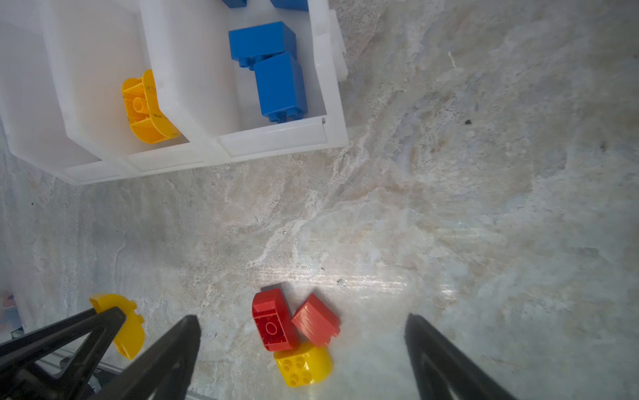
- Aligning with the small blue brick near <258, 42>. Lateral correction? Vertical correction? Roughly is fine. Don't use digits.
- Left by three centimetres and up by eleven centimetres
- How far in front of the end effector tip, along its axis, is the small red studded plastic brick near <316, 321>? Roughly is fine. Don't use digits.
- Nine centimetres
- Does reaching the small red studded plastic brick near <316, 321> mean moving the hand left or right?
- Right
